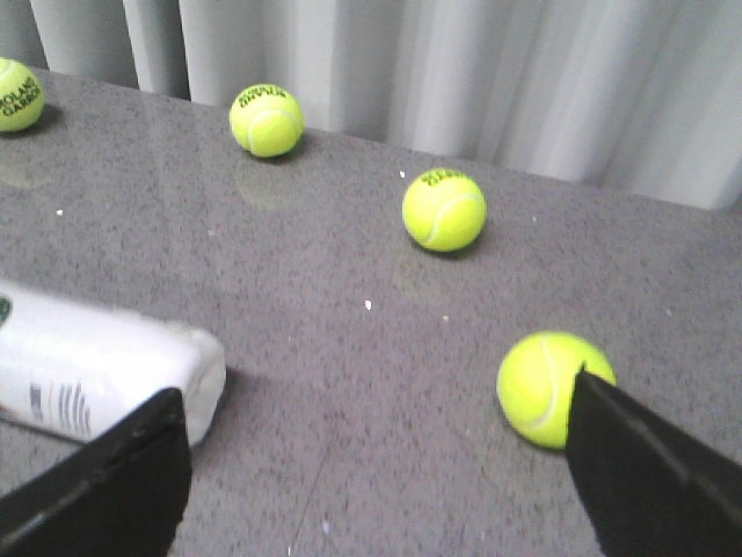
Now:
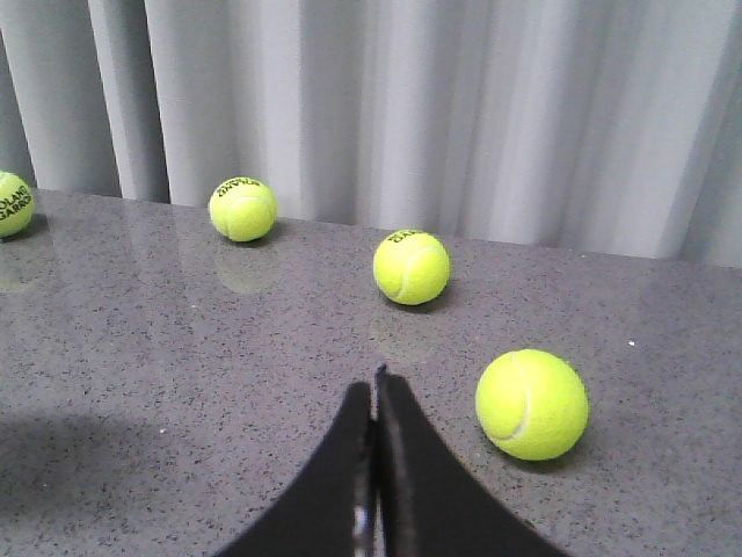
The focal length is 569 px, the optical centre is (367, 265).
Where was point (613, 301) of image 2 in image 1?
[657, 259]
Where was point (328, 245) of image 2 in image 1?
[356, 167]
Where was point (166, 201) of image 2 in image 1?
[185, 96]
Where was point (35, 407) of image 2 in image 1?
hidden
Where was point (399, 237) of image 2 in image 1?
[434, 179]
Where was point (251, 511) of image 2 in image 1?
[260, 471]
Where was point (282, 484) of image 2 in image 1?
[292, 445]
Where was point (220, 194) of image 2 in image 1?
[242, 104]
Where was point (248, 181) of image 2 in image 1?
[273, 91]
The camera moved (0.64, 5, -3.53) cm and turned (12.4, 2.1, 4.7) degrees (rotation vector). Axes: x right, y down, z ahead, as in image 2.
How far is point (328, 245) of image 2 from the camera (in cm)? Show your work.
In image 1: (356, 167)
Lens distortion: small
With the camera's turn undone = (356, 167) rotated by (-12.4, -2.1, -4.7) degrees = (332, 293)
Parallax in y = 293 − 245 = 48 px
Pixels from centre = 293 − 265 = 28 px
Depth = (focal length × move down − pixels from centre × move ahead) / parallax = (569 × 5 − 28 × (-3.53)) / 48 = (2845 − (-98.84)) / 48 = 2943.84 / 48 = 61.3 cm
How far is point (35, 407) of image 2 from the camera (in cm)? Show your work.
In image 1: hidden, so can't triangulate
Depth ≈ 38.3 cm
